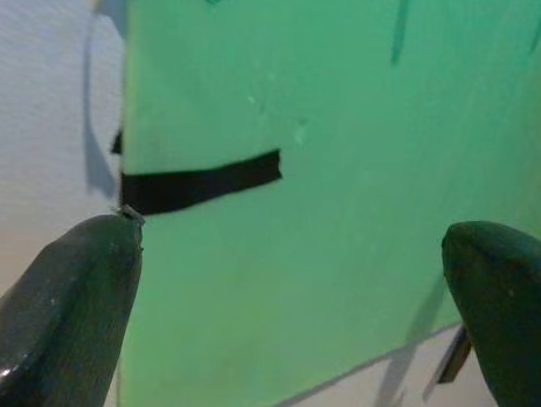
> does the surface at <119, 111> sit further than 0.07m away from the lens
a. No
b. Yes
b.
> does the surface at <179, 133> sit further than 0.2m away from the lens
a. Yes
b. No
b.
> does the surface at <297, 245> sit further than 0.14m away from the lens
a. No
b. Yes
b.
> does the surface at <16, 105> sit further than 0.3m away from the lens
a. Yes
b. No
b.
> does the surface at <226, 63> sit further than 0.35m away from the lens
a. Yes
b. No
b.
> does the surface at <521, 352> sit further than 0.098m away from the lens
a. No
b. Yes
a.
